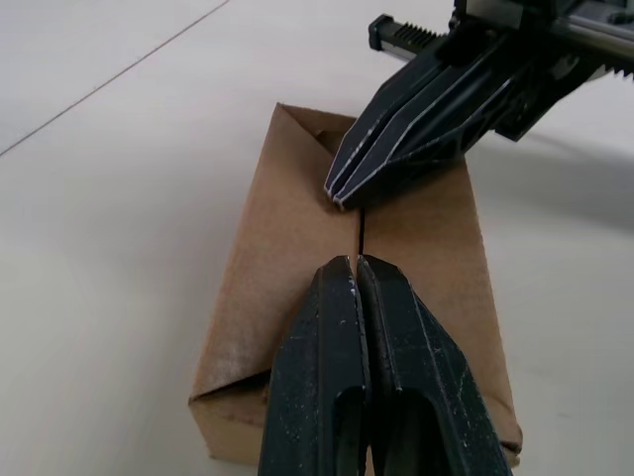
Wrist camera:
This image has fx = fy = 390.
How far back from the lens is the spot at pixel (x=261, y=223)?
0.105 metres

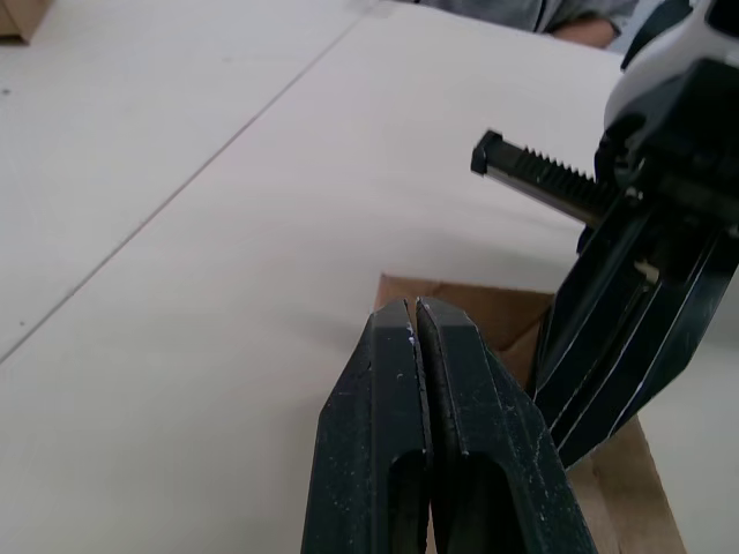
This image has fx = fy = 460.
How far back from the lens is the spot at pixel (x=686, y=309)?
0.100 metres

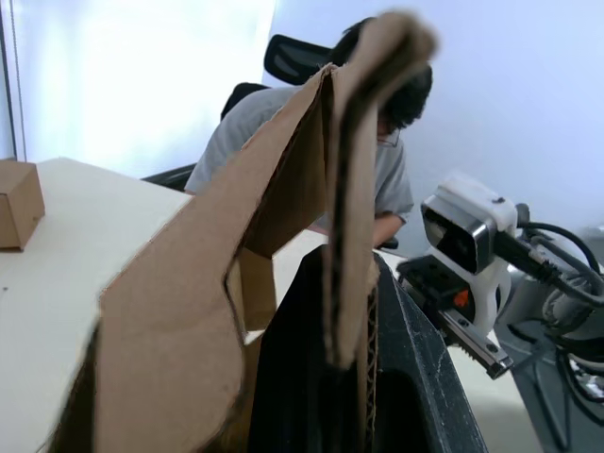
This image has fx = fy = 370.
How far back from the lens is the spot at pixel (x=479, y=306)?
0.231 metres

